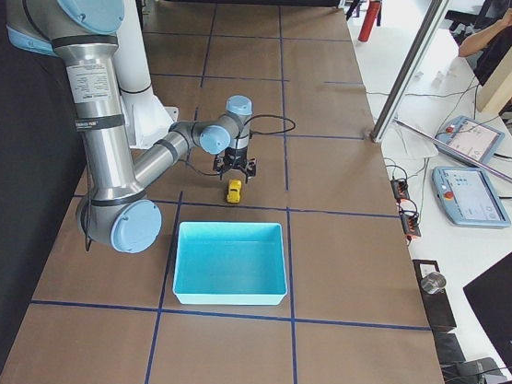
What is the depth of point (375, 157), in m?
1.394
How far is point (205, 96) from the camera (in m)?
1.624
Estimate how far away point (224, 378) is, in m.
0.916
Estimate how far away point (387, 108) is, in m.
1.323
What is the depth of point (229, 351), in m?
0.955
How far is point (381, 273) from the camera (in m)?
1.094
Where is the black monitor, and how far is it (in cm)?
(494, 295), 90.3 cm
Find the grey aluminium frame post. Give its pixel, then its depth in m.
(433, 15), 1.026 m
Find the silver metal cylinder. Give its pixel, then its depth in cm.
(435, 282), 109.1 cm
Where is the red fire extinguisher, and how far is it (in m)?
(372, 14), 1.956 m
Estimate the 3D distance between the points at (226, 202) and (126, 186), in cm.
60.2
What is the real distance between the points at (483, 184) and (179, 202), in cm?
126.8
